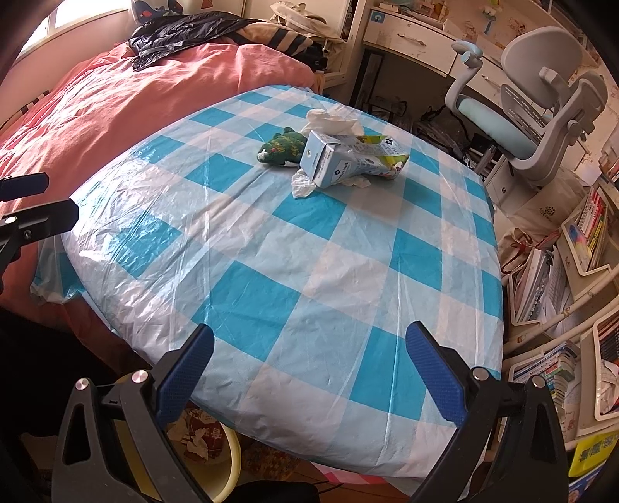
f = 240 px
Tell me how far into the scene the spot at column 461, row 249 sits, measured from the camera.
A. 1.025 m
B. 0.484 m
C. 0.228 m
C
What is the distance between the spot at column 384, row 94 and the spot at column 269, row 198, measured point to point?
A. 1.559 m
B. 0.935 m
A
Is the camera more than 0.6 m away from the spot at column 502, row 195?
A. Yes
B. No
A
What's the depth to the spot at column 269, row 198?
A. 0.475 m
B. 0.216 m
B
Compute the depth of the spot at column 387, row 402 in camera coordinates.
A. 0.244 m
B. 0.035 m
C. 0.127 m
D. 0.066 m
C
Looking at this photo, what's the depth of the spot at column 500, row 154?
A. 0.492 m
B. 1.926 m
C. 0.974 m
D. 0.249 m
C
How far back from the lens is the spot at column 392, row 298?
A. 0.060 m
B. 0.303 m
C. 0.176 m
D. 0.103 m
C
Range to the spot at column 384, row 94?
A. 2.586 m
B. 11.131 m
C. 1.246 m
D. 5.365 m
C
